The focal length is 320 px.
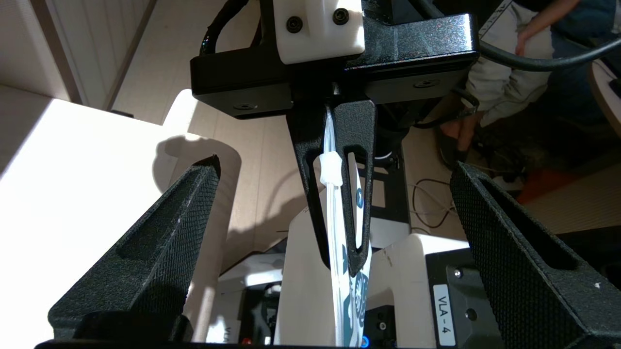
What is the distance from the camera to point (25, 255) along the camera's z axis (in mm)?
264

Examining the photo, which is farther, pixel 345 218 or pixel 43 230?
pixel 43 230

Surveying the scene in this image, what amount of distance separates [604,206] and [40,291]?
1.523 m

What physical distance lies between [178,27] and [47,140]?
1357 mm

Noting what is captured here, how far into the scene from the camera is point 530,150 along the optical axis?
1.810m

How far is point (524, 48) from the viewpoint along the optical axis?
1.329 m

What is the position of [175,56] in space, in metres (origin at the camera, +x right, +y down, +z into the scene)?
(-0.597, -0.539, 1.359)

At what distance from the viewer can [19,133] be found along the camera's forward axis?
0.306 m

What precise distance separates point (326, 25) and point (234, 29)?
1675 millimetres

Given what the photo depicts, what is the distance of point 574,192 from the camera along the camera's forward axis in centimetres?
125.4

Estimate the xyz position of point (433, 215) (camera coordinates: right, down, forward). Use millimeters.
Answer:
(572, 169, 1508)

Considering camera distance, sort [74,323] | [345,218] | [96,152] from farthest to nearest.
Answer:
[96,152], [345,218], [74,323]

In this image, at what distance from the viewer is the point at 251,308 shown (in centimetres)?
78.0

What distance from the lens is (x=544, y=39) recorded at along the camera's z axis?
1.312 metres

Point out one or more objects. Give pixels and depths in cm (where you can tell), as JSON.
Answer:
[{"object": "bag", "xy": [356, 291]}, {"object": "slider", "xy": [330, 169], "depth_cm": 12.7}, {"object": "person", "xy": [509, 72]}]

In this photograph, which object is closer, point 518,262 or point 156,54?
point 518,262

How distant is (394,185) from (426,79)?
1.446ft

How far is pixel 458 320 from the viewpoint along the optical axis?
0.215m
